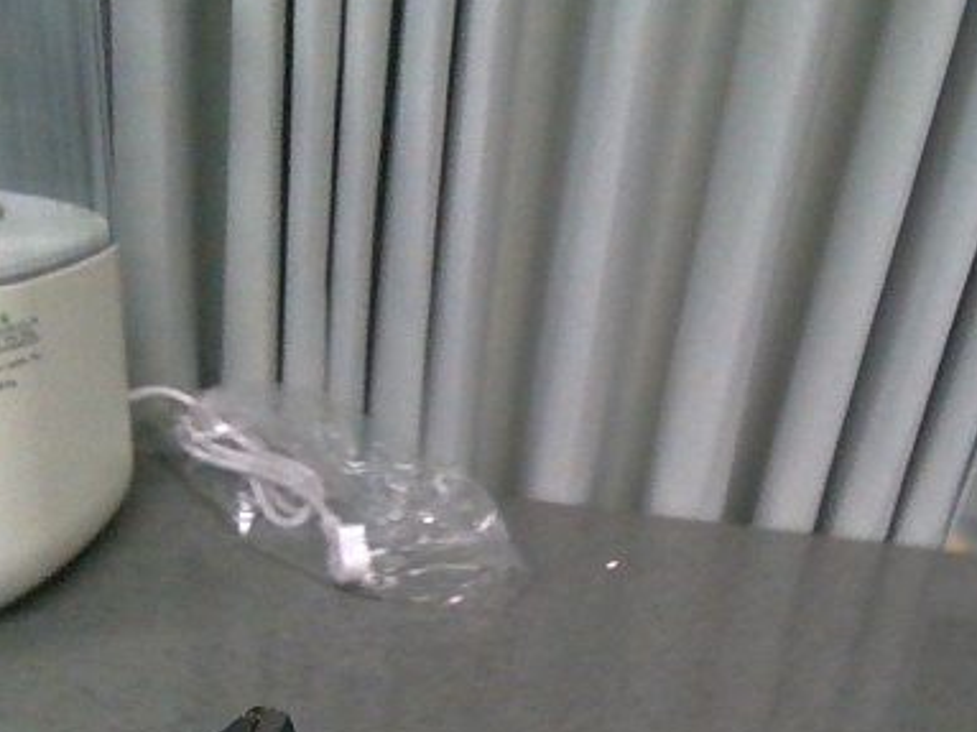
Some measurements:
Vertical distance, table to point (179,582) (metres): 0.00
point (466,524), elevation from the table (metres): 0.03
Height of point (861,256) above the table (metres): 0.20
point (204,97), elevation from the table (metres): 0.23
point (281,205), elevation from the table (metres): 0.18
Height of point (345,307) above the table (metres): 0.12
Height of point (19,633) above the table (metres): 0.00
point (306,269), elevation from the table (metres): 0.14
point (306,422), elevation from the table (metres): 0.05
